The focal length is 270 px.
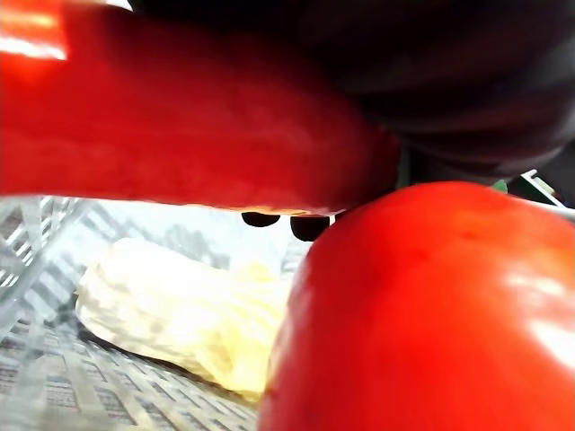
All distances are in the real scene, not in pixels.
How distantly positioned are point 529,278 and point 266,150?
0.058 meters

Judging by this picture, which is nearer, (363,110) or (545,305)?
(545,305)

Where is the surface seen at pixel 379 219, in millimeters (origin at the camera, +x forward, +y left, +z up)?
(69, -22, 1)

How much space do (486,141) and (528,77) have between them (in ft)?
0.054

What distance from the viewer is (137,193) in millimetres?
61

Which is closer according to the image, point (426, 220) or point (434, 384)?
point (434, 384)

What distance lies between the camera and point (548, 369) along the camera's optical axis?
0.128ft

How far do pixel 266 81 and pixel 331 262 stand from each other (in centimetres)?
4.6

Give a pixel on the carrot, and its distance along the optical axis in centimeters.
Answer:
(181, 135), 5.6 centimeters

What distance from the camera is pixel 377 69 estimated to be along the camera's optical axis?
0.208ft

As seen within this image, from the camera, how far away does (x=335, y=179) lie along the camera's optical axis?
76mm

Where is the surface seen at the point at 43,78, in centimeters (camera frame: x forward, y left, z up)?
(4.4, 4.1, 2.4)

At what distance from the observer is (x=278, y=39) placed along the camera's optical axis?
62 mm

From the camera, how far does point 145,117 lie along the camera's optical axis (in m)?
0.052

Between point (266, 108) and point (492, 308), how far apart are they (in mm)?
59

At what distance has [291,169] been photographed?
0.225 ft

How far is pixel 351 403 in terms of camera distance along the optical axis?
0.155 feet

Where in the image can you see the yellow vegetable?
[172,310]
